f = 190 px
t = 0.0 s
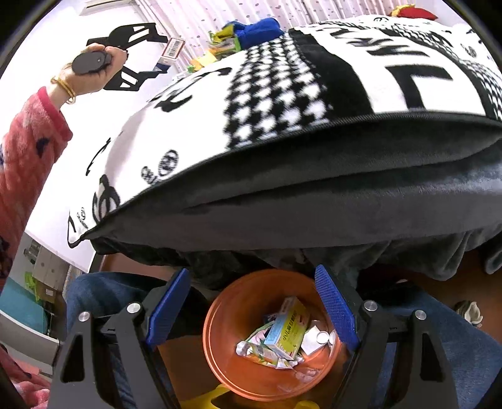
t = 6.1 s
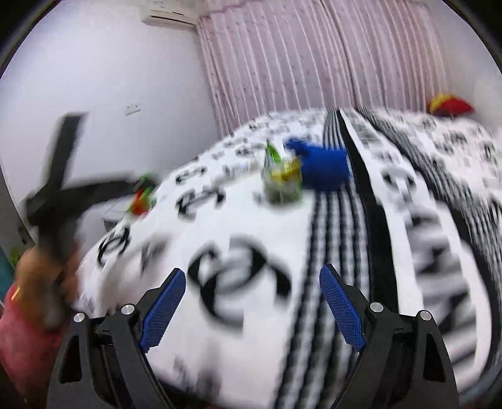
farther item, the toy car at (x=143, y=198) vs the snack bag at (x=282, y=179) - The snack bag
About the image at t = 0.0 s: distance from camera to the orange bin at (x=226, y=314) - 35.4 cm
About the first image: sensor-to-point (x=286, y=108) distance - 11.2 cm
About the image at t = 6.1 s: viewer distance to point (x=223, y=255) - 22.2 cm
